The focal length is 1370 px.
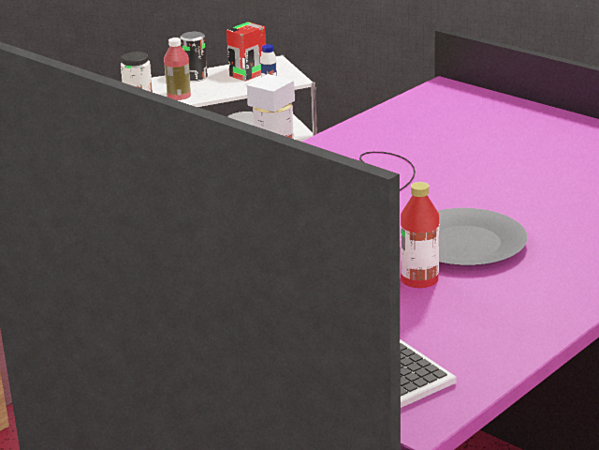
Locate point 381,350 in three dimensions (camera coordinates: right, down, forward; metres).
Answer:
(0.105, 0.160, 1.748)

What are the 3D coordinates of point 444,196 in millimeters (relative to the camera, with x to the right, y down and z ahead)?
(278, -55, 2623)

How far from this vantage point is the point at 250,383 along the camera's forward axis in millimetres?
1968

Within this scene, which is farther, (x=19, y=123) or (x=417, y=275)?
(x=417, y=275)

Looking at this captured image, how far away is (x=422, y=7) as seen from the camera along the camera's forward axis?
186.54 inches

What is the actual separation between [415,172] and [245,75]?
105.8 centimetres

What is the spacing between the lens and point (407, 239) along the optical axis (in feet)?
7.481

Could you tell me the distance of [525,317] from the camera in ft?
7.270

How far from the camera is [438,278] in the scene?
2.335 m

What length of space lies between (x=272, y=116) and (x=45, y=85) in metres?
0.569

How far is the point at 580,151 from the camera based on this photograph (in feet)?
9.135

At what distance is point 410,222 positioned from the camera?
7.422 ft

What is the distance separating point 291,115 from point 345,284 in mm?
838

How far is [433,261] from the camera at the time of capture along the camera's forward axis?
7.541 feet

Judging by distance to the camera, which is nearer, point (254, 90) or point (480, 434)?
point (254, 90)

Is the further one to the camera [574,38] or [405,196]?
[574,38]

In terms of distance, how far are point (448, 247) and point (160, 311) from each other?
0.611 m
